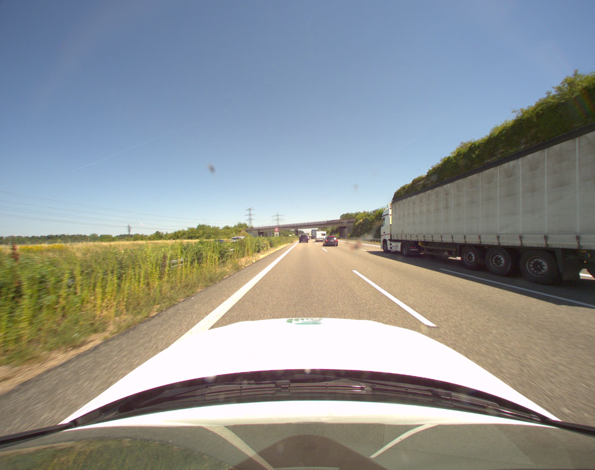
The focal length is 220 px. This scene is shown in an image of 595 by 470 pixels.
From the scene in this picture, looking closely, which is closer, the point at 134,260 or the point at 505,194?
the point at 134,260

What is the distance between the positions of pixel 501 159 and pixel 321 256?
10943 millimetres

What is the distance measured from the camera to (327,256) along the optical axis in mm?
16180

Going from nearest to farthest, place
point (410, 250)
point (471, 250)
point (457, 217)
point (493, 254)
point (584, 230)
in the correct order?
point (584, 230) → point (493, 254) → point (471, 250) → point (457, 217) → point (410, 250)

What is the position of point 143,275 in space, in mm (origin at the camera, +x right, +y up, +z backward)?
(-3892, -1023, -5464)

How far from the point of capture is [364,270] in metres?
9.32

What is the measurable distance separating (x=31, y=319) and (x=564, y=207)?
1128 centimetres

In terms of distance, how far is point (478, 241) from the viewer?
338 inches

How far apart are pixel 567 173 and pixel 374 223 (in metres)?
48.4

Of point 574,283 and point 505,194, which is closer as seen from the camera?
point 574,283

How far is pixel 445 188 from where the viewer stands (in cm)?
1068

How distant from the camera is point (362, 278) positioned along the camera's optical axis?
7805mm

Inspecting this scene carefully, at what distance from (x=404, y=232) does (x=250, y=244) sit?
36.0 ft

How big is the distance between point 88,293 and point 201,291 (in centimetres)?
235

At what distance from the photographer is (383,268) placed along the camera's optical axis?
32.0 feet

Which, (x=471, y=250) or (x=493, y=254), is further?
(x=471, y=250)

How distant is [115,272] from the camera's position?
16.2 ft

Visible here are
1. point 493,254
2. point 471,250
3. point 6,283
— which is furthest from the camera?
point 471,250

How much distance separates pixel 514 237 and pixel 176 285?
10.3 meters

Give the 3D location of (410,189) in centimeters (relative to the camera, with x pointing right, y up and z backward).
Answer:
(2315, 918, -4728)

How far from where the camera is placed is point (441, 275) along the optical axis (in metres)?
7.98

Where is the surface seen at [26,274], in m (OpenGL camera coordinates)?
(-4.16, -0.61, -3.36)

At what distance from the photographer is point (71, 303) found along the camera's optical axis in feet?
12.5
